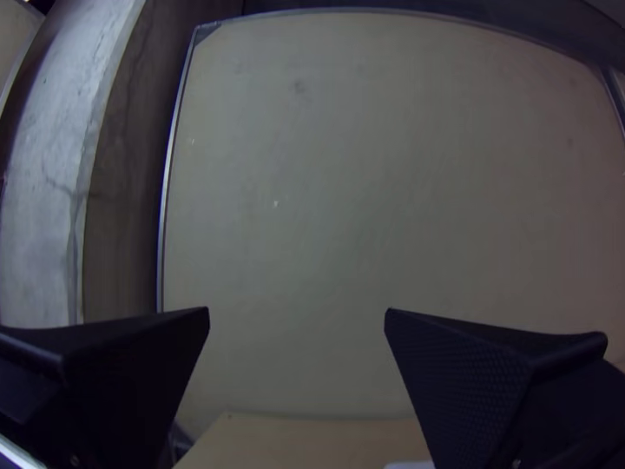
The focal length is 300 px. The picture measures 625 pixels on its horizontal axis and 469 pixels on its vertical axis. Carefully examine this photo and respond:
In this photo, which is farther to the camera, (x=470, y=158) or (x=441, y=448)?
(x=470, y=158)

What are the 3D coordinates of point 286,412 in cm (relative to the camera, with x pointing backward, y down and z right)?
(-58.1, 39.7, -5.2)

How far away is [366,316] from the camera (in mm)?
598

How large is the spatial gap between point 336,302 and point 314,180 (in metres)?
0.264

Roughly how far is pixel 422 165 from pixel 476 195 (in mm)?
145

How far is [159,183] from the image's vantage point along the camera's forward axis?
69.6cm

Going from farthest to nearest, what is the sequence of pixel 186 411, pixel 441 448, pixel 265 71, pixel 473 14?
pixel 473 14
pixel 265 71
pixel 186 411
pixel 441 448

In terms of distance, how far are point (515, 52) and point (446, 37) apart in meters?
0.247

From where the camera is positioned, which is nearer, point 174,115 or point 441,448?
point 441,448

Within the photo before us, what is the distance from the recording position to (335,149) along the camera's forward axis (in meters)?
0.648

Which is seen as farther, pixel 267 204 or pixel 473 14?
pixel 473 14

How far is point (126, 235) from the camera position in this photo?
576mm

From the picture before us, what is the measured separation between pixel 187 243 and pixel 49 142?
43.7cm

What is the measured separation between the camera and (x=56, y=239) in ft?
1.437

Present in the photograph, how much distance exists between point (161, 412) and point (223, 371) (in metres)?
0.620

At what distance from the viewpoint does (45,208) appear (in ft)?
1.472

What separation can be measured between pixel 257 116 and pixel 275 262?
1.146 ft

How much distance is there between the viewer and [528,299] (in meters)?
0.564

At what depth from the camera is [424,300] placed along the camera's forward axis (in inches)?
23.29

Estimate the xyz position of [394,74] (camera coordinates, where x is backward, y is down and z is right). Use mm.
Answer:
(-661, -404, 211)

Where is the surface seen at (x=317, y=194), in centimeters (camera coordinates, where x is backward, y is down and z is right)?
(-63.8, -8.4, 1.0)

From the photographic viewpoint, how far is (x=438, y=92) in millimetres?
646

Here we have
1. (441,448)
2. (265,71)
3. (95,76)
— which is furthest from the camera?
(265,71)
